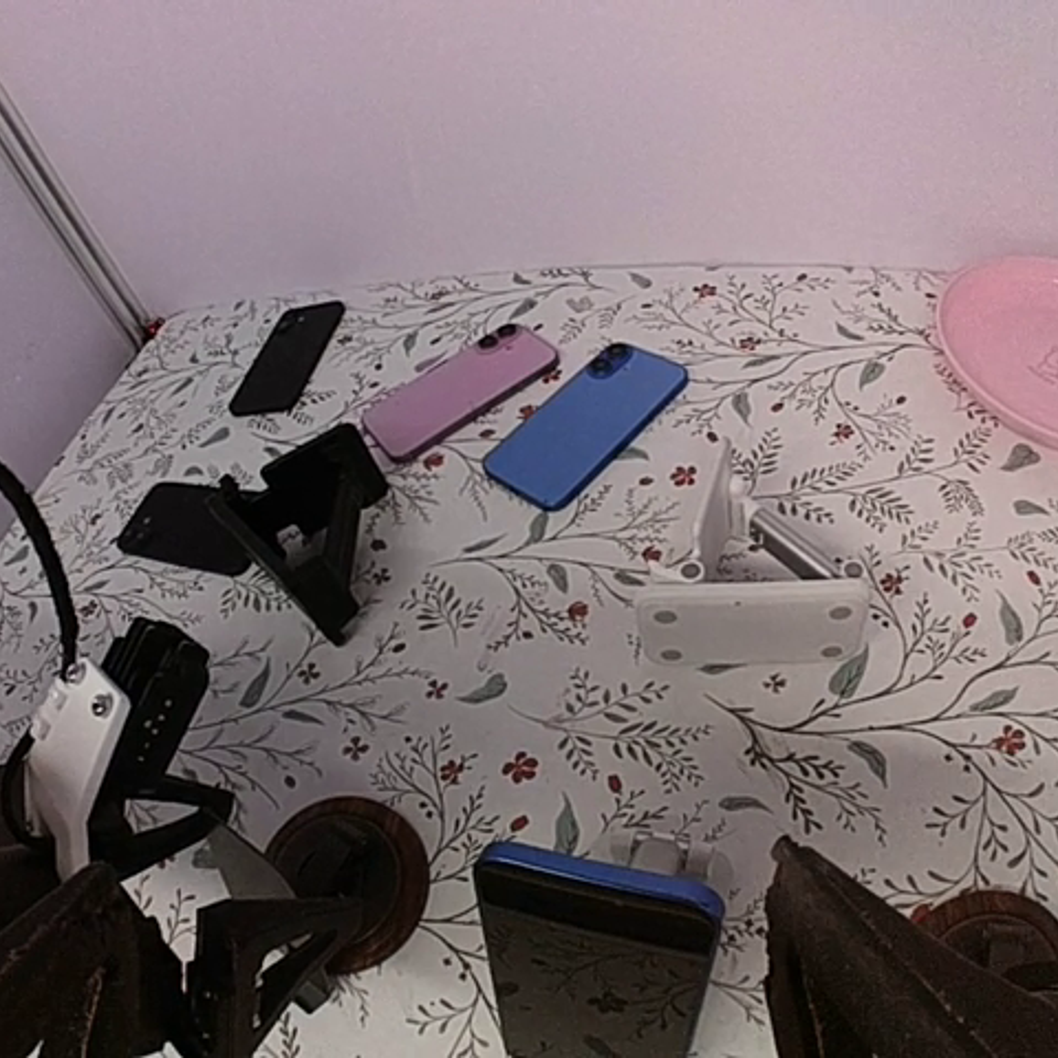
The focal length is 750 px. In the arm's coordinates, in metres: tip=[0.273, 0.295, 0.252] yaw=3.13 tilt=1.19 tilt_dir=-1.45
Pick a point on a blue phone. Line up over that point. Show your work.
Blue phone: at (600, 948)
Spot straight below the gripper: (601, 993)
Offset right in the picture ≈ 0.004 m
Offset up in the picture ≈ 0.011 m
Picture right, in the arm's axes = (cos(yaw), sin(yaw)) = (cos(3.13), sin(3.13)) = (-1.000, 0.012)
Picture up, in the arm's axes = (-sin(yaw), cos(yaw)) = (-0.012, -1.000)
Move = offset right * picture right + offset up * picture up = 0.004 * (-1.000, 0.012) + 0.011 * (-0.012, -1.000) = (-0.004, -0.011) m
Target = tip + move = (0.273, 0.295) + (-0.004, -0.011) = (0.269, 0.284) m
Length of the move = sqrt((-0.004)^2 + (-0.011)^2) = 0.012 m
Lined up to begin with (within 0.02 m)? 0.012 < 0.02, so yes
